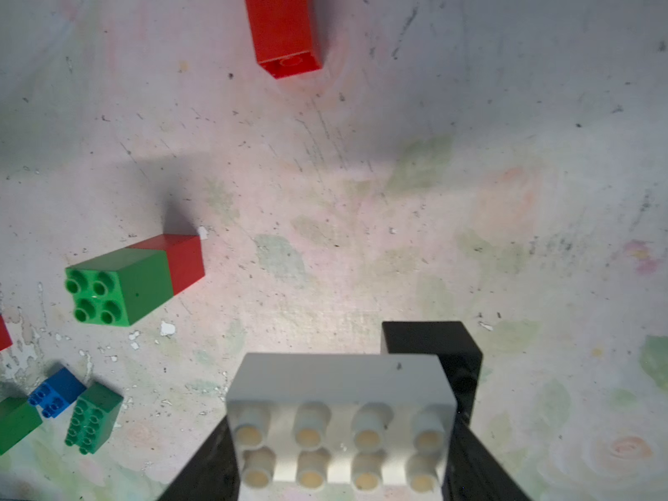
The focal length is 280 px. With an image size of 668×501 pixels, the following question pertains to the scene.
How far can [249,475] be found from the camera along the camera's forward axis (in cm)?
7.0

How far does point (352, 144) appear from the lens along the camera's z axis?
0.192m

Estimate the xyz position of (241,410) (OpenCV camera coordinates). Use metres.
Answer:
(-0.022, 0.036, 0.067)

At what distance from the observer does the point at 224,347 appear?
25.0 cm

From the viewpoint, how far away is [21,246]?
0.821ft

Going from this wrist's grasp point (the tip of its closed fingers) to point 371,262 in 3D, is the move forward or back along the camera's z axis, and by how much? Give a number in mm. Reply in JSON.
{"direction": "forward", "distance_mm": 118}

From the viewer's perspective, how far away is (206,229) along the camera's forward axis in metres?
0.222

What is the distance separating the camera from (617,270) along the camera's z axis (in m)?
0.192

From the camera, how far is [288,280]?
0.738ft

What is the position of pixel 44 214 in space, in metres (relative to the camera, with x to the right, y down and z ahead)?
(-0.245, -0.028, 0.238)

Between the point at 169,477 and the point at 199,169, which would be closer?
the point at 199,169

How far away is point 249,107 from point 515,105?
0.170m

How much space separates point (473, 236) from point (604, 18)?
0.420 ft

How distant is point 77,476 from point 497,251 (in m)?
0.504

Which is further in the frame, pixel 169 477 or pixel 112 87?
pixel 169 477

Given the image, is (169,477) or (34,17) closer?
(34,17)

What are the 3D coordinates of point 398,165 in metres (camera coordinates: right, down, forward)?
(0.044, -0.053, 0.192)

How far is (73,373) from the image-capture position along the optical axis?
0.928 feet

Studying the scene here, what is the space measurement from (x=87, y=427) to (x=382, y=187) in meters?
0.347

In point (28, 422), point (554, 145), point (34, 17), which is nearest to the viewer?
point (554, 145)

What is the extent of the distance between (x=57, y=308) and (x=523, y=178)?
403 millimetres

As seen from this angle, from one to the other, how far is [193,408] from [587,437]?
1.152ft

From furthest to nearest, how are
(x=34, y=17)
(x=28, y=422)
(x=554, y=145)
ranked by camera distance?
1. (x=28, y=422)
2. (x=34, y=17)
3. (x=554, y=145)

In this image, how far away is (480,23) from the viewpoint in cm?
16.7

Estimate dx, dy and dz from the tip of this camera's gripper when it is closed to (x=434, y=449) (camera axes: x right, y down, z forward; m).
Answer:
(0.024, -0.008, -0.026)

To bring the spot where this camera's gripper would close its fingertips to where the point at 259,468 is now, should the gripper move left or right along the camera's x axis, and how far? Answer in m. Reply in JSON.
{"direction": "left", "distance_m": 0.019}

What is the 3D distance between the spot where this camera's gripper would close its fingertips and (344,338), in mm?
139
